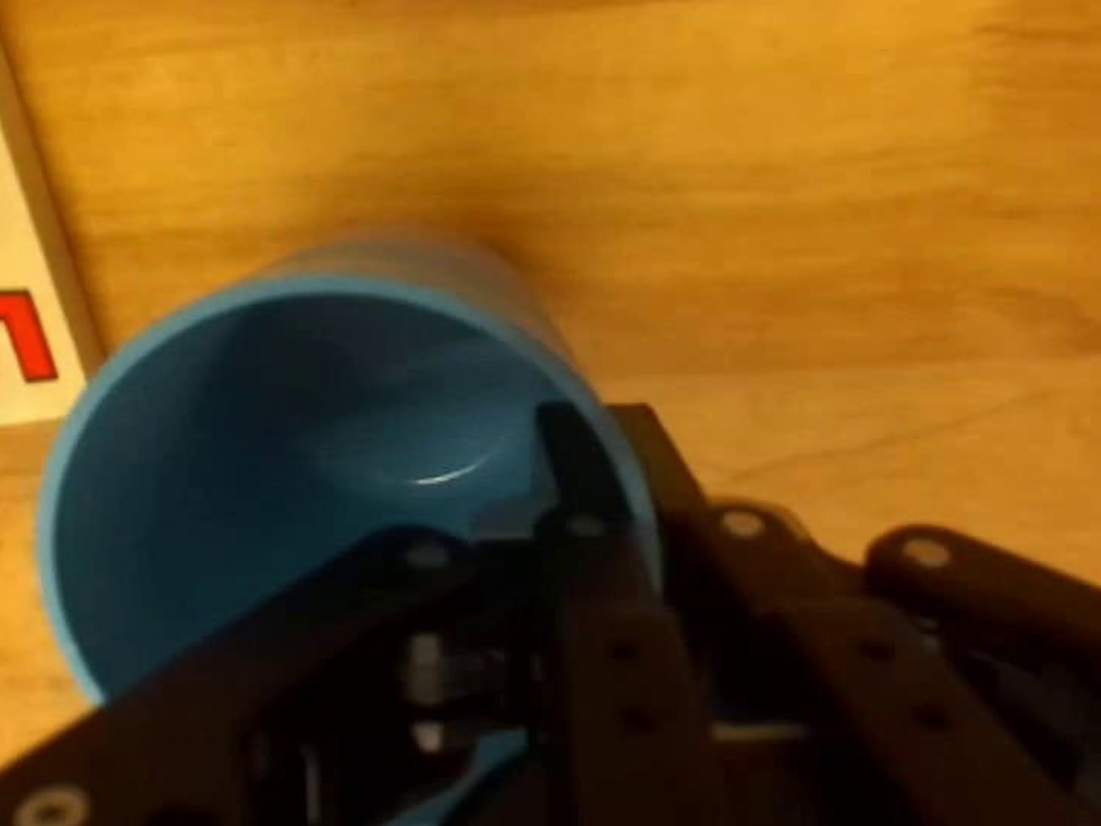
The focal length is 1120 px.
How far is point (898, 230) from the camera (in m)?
0.218
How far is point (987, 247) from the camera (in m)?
0.218
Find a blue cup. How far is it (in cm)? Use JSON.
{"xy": [308, 416], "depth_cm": 21.6}
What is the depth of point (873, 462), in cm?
23.9
